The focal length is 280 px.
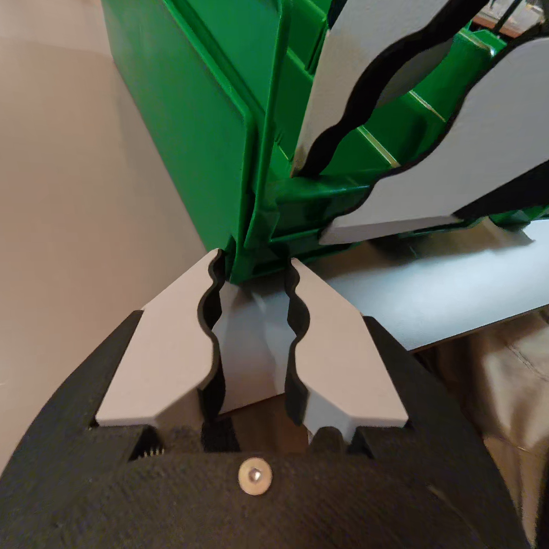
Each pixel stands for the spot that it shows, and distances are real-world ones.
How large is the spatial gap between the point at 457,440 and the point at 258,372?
10.2 cm

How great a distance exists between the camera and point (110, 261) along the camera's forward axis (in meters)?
0.156

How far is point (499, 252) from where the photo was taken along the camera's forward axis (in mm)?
301

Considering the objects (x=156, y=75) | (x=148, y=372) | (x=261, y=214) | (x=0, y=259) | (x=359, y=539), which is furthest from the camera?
(x=156, y=75)

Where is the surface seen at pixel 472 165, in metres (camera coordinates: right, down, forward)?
(0.052, -0.029, 0.079)

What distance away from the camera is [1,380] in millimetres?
110

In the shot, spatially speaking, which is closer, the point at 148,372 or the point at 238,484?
the point at 238,484

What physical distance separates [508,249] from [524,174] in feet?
0.981

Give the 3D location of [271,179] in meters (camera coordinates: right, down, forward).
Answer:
(-0.004, -0.076, 0.228)

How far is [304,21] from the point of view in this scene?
0.189 m

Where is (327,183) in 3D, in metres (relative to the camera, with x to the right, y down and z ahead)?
(0.022, -0.039, 0.124)

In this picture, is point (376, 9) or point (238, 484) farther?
point (376, 9)

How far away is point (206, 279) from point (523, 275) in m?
0.323

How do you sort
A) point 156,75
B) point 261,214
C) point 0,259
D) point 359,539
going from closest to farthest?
point 359,539 < point 261,214 < point 0,259 < point 156,75

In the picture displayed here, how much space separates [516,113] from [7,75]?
31.8 centimetres

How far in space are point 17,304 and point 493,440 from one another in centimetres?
40.9

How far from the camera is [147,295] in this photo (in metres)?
0.152

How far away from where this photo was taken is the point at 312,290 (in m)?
0.106

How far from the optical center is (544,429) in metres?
0.279

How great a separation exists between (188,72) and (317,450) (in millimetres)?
149

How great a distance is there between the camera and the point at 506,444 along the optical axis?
0.282 m

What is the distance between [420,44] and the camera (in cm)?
8.4

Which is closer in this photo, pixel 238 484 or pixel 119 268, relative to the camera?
pixel 238 484
